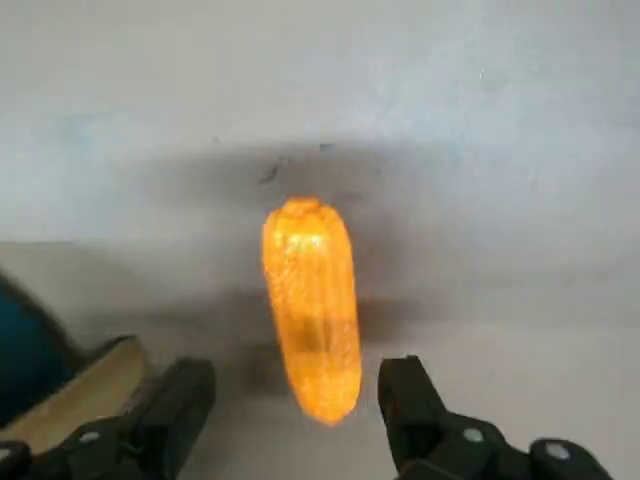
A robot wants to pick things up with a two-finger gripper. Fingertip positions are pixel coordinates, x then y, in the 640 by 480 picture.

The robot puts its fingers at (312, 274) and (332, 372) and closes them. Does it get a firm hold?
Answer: No

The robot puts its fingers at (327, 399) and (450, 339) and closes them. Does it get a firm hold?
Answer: No

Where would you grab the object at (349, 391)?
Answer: [[264, 311], [377, 306]]

